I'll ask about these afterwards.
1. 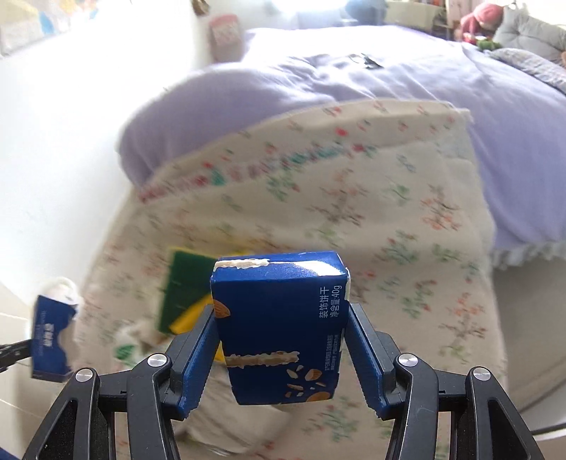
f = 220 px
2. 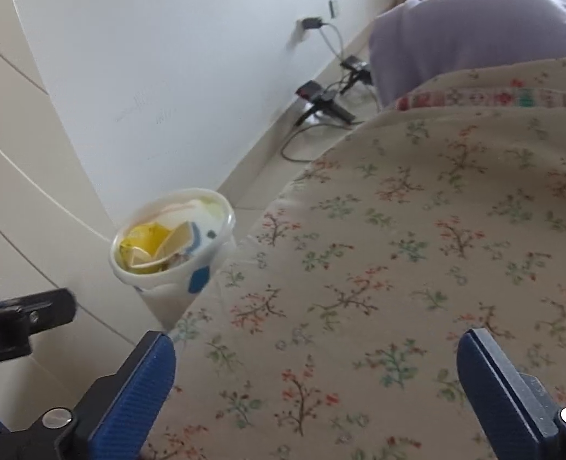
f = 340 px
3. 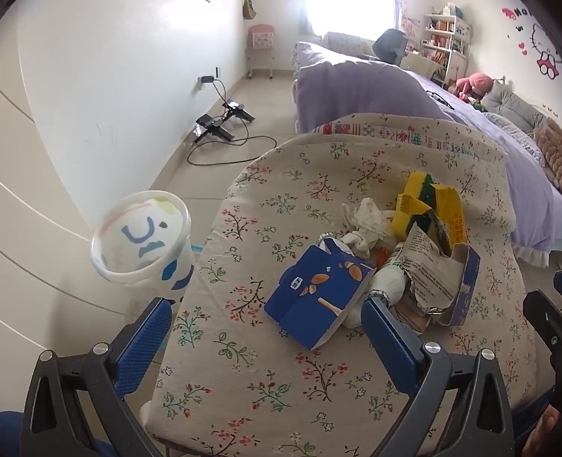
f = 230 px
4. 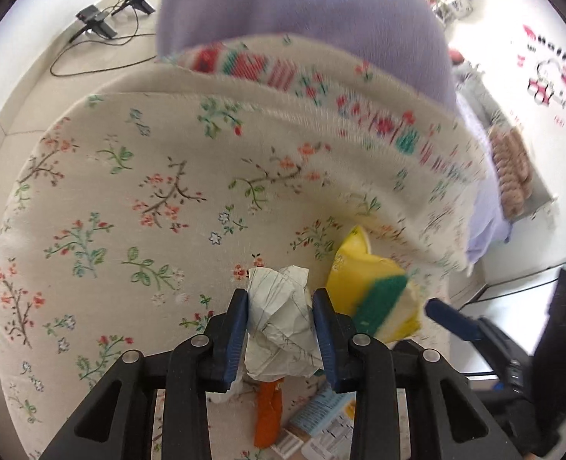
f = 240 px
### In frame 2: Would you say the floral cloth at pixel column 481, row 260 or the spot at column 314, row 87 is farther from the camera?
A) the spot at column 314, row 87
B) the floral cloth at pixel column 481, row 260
A

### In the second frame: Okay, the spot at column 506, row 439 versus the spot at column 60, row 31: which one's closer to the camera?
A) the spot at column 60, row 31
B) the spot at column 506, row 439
B

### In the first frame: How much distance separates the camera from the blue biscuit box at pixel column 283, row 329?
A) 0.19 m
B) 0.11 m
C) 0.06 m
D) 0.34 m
B

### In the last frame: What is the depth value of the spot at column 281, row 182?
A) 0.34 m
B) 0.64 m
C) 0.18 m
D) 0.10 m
C

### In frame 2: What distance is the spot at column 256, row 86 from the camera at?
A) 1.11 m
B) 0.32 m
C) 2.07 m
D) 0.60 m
A

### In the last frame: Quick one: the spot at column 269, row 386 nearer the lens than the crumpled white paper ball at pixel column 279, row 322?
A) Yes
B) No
B

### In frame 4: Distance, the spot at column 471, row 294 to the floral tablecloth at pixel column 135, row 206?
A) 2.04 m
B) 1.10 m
A

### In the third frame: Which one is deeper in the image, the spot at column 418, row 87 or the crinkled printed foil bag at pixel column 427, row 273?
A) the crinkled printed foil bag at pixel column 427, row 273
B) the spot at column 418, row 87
B

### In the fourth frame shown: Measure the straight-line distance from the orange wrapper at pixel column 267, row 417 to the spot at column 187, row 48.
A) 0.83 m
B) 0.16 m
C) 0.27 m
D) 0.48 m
C

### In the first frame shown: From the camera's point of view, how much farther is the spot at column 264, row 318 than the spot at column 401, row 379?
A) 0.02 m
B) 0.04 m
B

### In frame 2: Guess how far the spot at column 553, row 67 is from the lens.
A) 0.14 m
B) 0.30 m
B

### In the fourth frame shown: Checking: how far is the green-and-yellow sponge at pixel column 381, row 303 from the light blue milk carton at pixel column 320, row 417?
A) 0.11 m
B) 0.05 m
A

